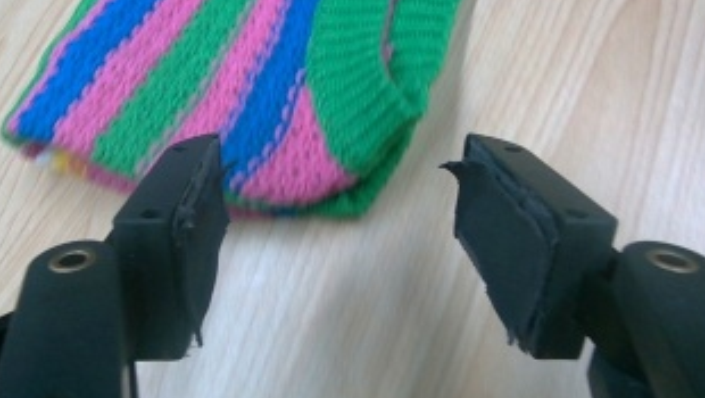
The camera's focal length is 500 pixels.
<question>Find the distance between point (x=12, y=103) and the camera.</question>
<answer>Roughly 0.183m from the viewpoint.</answer>
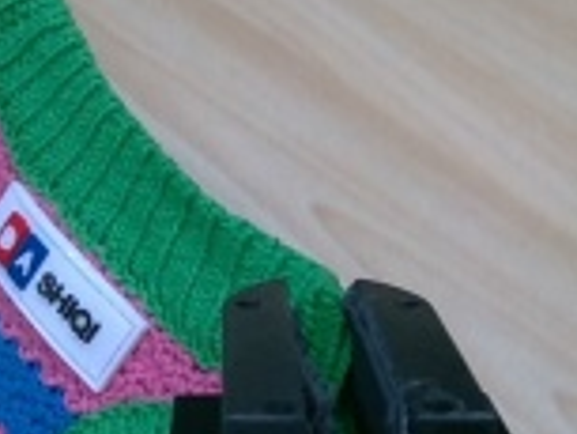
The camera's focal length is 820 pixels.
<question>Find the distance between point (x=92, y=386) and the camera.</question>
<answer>Roughly 0.116m from the viewpoint.</answer>
